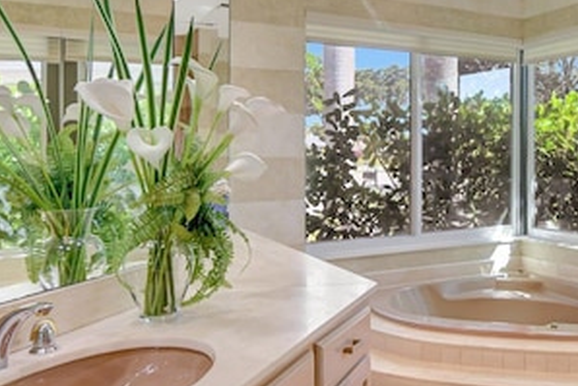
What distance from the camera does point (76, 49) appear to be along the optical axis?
165cm

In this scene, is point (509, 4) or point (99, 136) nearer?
point (99, 136)

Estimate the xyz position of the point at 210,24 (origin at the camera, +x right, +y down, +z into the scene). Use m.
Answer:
(-0.40, -0.92, 3.20)

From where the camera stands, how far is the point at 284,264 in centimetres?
232

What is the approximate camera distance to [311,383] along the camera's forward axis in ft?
4.88

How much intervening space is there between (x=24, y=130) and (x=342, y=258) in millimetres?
2593

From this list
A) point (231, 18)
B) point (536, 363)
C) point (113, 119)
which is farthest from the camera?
point (231, 18)

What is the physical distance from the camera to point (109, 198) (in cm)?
172

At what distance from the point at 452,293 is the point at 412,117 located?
1.30 m

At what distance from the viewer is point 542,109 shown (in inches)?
165

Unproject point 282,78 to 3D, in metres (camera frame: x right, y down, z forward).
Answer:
(-0.02, -0.71, 3.59)

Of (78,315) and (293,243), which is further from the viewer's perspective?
(293,243)

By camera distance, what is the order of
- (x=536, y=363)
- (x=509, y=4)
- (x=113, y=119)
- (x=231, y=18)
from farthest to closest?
(x=509, y=4) → (x=231, y=18) → (x=536, y=363) → (x=113, y=119)

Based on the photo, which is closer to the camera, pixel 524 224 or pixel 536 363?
pixel 536 363

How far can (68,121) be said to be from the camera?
1.60 meters

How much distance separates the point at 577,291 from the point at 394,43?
2.14 m

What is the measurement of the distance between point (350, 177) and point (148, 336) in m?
2.60

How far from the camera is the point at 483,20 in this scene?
4104mm

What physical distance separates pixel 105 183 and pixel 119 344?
0.46 m

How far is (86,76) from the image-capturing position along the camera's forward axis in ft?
5.48

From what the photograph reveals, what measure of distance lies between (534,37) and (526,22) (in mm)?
170

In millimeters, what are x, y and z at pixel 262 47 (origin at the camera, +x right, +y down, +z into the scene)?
(-139, -891, 3544)

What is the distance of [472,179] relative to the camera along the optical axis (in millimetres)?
4287
